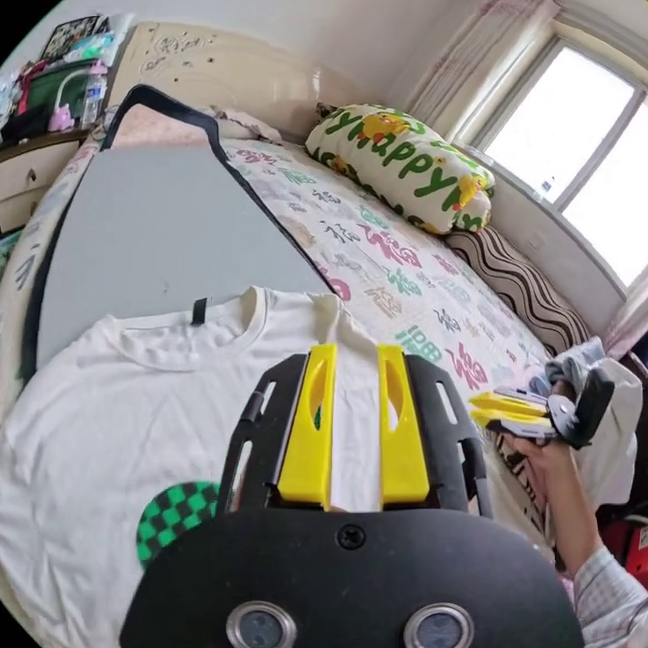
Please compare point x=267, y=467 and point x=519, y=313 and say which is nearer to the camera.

point x=267, y=467

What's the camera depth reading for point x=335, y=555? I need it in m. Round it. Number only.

0.04

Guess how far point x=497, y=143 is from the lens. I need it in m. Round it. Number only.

1.21

